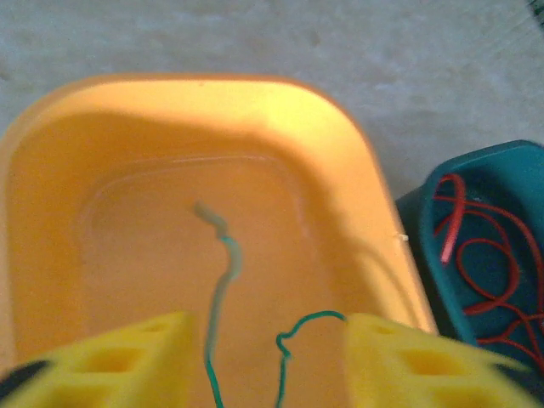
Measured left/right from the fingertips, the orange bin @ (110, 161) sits 82 mm to the left.
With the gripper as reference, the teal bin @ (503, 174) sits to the right.
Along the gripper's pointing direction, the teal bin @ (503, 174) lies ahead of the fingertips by 170 mm.
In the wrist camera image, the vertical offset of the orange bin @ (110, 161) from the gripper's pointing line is 18 mm up.
